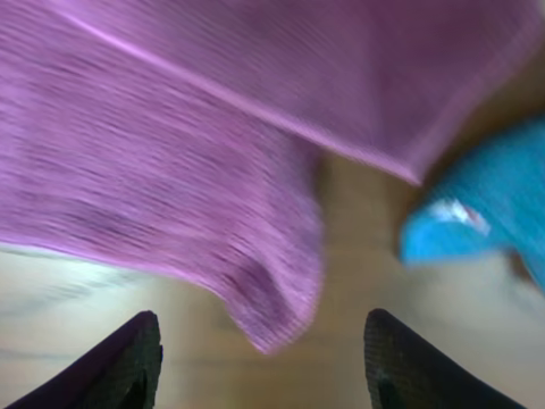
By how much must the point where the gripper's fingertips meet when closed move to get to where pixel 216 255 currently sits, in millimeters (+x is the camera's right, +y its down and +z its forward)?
(-24, -9, 87)

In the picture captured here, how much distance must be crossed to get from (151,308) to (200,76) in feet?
0.390

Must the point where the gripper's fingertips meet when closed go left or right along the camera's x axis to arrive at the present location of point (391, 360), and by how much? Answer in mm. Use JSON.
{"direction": "right", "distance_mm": 29}

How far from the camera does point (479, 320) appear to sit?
24.3 cm

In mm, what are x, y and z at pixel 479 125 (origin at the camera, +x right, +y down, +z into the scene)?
(98, -38, 178)

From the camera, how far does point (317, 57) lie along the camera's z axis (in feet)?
0.490

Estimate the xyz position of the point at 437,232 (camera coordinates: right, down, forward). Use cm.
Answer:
(8.2, 1.4, 18.7)

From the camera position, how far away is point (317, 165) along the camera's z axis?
0.171 meters

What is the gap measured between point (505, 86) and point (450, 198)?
0.188ft

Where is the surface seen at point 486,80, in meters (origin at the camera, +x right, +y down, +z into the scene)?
(0.096, -0.056, 0.169)

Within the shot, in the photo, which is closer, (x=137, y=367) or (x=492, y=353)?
(x=137, y=367)

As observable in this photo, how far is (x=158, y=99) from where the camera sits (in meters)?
0.144

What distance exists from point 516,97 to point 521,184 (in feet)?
0.134

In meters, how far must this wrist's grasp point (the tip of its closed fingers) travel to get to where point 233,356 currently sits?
0.134

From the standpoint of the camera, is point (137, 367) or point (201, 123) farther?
point (201, 123)

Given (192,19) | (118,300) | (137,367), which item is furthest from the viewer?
(118,300)

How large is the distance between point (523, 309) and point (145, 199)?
24.7cm

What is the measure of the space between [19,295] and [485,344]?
285 millimetres

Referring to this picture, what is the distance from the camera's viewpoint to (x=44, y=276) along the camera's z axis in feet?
0.553

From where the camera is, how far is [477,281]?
8.89 inches

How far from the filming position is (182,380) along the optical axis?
21.6cm

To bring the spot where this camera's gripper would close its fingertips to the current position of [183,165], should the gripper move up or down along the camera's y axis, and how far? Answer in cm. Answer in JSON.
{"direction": "up", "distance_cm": 5.1}

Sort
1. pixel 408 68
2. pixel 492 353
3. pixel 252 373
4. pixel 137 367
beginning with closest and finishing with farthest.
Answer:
pixel 137 367, pixel 408 68, pixel 252 373, pixel 492 353

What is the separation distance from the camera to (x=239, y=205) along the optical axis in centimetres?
17.2

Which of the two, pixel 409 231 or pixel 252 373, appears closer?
pixel 409 231

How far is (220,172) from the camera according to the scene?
16.3 centimetres

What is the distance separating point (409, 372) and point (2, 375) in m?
0.216
